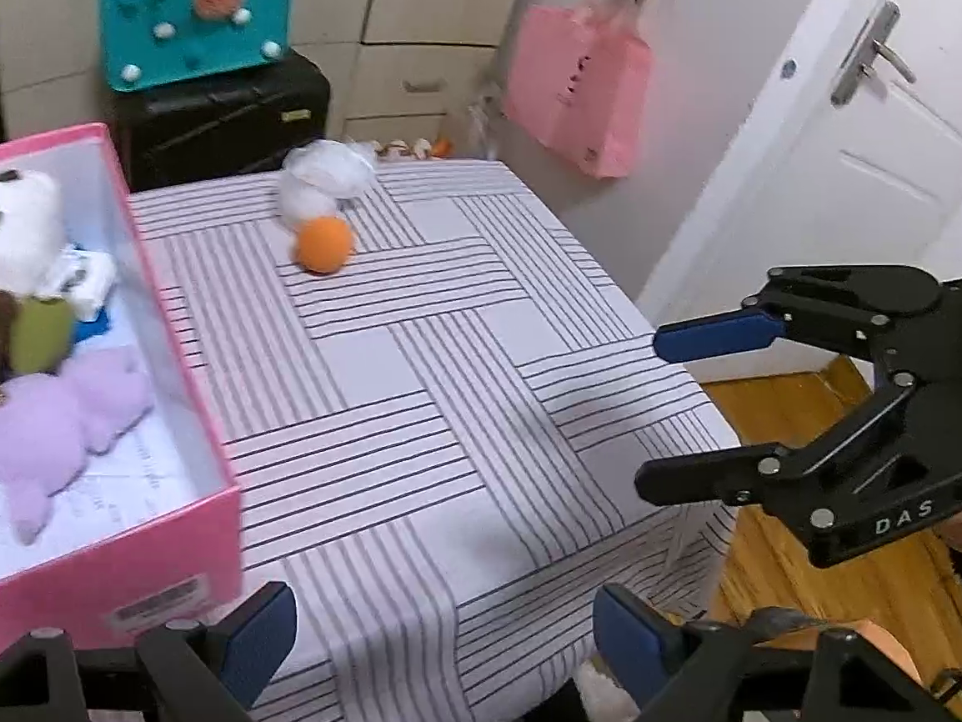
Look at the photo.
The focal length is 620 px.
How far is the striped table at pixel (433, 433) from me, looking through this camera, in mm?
380 millimeters
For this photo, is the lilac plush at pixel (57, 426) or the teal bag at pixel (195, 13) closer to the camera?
the lilac plush
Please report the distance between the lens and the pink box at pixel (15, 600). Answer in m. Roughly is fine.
0.17 meters
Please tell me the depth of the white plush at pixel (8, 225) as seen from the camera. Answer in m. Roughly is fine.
0.26 meters
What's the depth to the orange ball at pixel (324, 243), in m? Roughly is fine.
0.41 meters
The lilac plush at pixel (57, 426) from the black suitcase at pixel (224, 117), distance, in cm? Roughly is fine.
76 centimeters
